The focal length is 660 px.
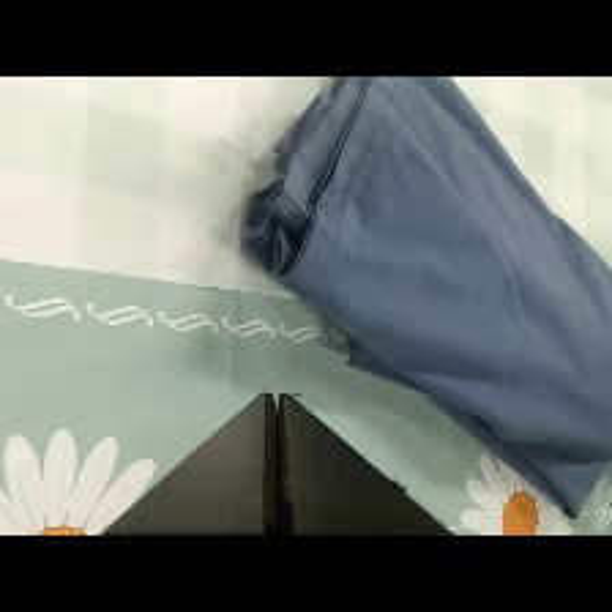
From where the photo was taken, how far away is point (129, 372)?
0.30 m

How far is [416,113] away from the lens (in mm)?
400

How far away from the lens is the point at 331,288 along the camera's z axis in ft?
1.12

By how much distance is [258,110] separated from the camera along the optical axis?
1.129ft

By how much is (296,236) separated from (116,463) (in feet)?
0.47

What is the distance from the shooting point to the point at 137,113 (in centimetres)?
30.7

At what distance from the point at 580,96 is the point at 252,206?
31.8cm

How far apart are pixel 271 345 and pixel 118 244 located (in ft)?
0.31

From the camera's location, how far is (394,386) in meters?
0.39

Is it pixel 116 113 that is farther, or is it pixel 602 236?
pixel 602 236

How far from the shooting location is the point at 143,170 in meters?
0.31

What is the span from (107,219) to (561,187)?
0.35 meters

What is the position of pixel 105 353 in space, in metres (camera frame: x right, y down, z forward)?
(-0.080, 0.016, 0.291)

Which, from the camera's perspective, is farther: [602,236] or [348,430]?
[602,236]

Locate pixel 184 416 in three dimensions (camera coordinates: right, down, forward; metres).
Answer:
(-0.048, 0.047, 0.310)

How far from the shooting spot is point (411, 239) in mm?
372

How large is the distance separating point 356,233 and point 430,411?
0.409ft

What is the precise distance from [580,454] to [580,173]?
0.694 ft

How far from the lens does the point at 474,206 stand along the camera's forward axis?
0.42 metres

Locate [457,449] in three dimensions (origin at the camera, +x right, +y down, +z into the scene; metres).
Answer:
(0.109, 0.084, 0.414)
